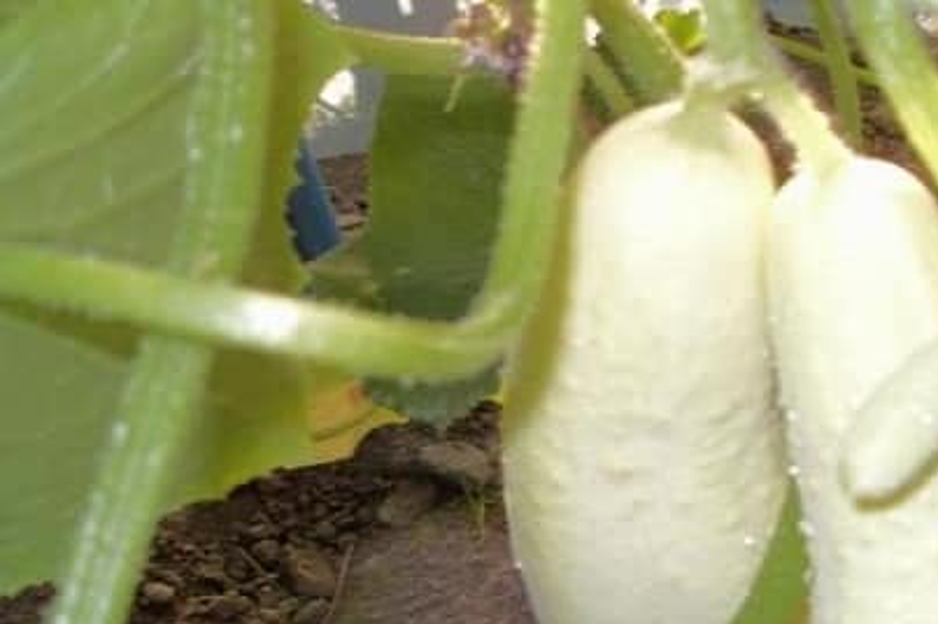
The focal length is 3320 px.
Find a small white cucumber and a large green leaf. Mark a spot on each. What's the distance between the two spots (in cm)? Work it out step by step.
Small white cucumber: pixel (922, 550), depth ~ 50.0 cm
Large green leaf: pixel (436, 213), depth ~ 72.3 cm
Difference in the image plane ~ 11.3 cm
Depth difference = 72.3 - 50.0 = 22.3 cm
Straight-line distance = sqrt(difference in the image plane**2 + depth difference**2) = sqrt(11.3**2 + 22.3**2) = 25.0 cm
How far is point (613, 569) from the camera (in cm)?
55.7
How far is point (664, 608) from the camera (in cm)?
56.1
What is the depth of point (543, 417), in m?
0.55
